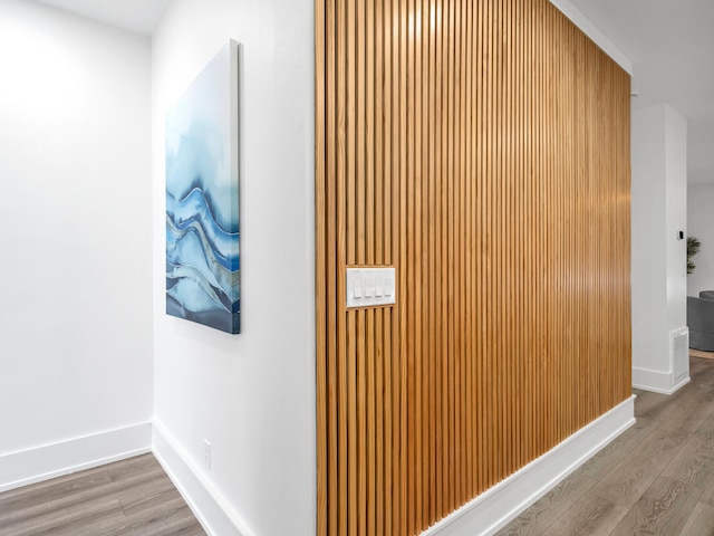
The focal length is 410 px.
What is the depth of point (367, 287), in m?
1.41
